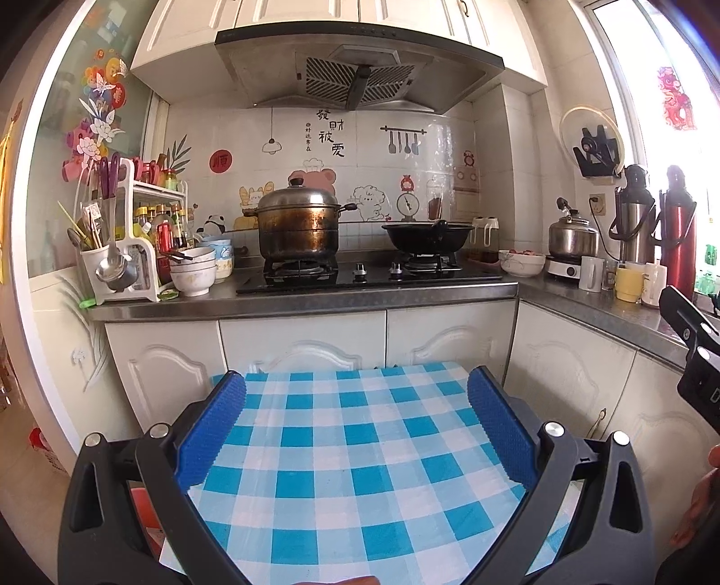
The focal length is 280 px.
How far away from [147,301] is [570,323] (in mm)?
1051

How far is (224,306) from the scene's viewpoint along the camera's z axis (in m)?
0.578

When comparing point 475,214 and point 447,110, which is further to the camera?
point 475,214

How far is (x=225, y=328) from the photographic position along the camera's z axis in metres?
0.614

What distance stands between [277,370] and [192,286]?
0.300m

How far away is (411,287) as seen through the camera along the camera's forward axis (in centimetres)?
64.3

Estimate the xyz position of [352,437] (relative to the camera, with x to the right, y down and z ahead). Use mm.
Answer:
(-6, 254, 440)

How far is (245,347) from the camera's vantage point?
0.632m

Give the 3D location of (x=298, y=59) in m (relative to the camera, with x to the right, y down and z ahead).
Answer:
(-0.187, -0.763, 0.641)

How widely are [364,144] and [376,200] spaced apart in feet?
0.834

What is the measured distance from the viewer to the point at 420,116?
1.051 meters

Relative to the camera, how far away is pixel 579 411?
0.456 m

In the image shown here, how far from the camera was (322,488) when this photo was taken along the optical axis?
32.5cm

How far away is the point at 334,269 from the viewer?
876 millimetres

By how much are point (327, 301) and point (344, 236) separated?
0.580 m

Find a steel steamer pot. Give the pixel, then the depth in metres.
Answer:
(297,225), 0.739 metres

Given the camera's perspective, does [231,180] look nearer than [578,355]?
No

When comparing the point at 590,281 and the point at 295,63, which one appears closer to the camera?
the point at 590,281

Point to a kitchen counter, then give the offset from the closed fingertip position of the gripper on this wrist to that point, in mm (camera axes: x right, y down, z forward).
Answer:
[315, 302], offset (-89, -16, 478)
